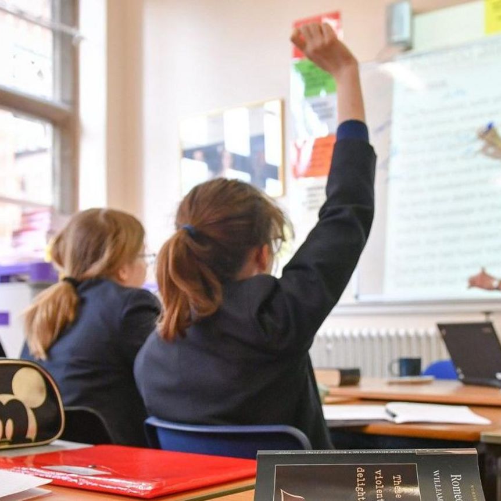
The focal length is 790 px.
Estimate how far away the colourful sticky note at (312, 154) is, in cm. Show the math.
Endpoints: (319, 136), (319, 177)
Physical span ~ 24.8 cm
Apparent span = 177 - 136 = 41 px
Distance = focal length * physical span / apparent span = 790 * 24.8 / 41 = 477.9 cm
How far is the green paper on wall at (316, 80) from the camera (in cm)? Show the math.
Endpoints: (304, 58), (319, 95)
Physical span ~ 24.5 cm
Apparent span = sqrt((319 - 304)**2 + (95 - 58)**2) = 40 px
Distance = focal length * physical span / apparent span = 790 * 24.5 / 40 = 483.9 cm
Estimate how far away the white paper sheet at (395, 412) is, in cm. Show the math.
Endpoints: (324, 417), (487, 418)
Physical span ~ 37.3 cm
Apparent span = sqrt((487 - 324)**2 + (418 - 417)**2) = 163 px
Distance = focal length * physical span / apparent span = 790 * 37.3 / 163 = 180.8 cm
